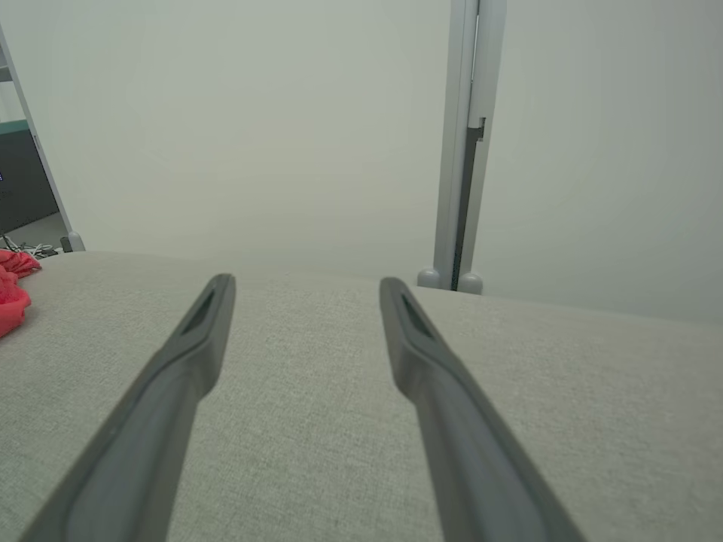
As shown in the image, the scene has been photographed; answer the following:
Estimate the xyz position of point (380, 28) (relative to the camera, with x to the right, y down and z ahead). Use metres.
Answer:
(0.028, -0.356, 0.541)

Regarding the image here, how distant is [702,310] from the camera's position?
1.970ft

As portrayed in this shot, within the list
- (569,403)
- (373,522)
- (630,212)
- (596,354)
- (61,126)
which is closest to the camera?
(373,522)

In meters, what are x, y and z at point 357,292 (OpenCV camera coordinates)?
(-0.006, 0.023, 0.398)

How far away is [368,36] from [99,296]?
1.698ft

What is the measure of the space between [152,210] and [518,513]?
0.94 meters

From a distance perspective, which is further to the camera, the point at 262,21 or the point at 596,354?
the point at 262,21

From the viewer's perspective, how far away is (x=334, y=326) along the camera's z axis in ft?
1.09

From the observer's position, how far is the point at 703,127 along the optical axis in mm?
501

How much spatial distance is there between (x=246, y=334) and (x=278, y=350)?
3.9cm

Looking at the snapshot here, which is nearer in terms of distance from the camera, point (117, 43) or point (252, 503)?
point (252, 503)

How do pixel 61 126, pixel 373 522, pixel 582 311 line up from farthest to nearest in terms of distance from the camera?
1. pixel 61 126
2. pixel 582 311
3. pixel 373 522

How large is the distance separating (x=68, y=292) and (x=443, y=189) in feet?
1.83

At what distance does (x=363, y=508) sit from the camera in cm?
19.1

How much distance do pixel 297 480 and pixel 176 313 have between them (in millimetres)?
222

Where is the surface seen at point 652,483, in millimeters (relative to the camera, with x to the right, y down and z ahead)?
(157, 115, 213)

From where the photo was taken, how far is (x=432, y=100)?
1.867ft

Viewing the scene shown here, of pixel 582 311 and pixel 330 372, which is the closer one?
pixel 330 372

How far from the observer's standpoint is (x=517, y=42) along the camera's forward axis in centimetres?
50.9

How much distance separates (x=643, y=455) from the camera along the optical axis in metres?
0.23

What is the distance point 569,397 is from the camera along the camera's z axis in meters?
0.27

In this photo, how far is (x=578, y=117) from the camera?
1.742ft

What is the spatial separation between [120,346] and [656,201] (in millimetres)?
687
